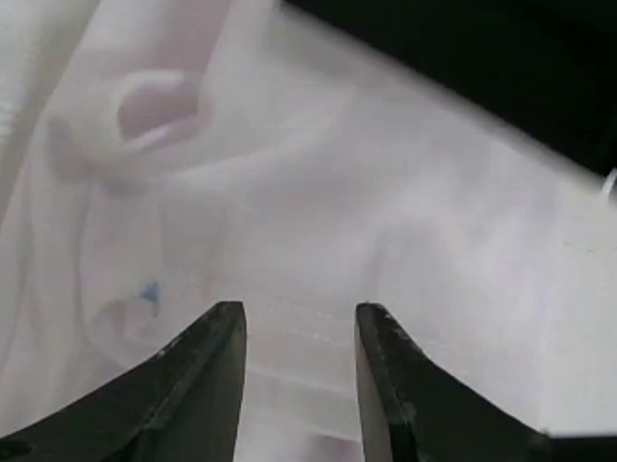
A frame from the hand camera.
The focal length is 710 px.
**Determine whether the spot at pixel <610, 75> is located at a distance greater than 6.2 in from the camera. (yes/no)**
no

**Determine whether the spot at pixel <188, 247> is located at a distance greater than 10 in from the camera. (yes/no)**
no

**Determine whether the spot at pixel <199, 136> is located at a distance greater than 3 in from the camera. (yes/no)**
yes

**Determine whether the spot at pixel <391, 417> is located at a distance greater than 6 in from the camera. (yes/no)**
no

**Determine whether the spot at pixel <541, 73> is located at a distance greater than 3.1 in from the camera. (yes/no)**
yes

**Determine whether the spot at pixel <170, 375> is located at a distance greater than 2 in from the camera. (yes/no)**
yes

